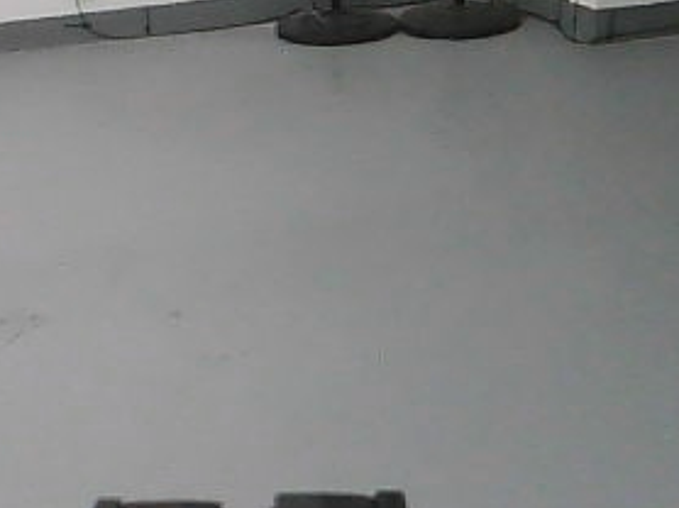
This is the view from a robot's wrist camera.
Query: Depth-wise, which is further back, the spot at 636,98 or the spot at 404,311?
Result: The spot at 636,98
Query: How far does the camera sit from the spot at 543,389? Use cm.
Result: 190 cm
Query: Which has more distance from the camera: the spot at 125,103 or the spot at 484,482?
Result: The spot at 125,103
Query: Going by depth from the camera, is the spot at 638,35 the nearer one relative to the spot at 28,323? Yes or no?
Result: No
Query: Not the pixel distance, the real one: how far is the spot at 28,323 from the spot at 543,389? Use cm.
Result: 90 cm
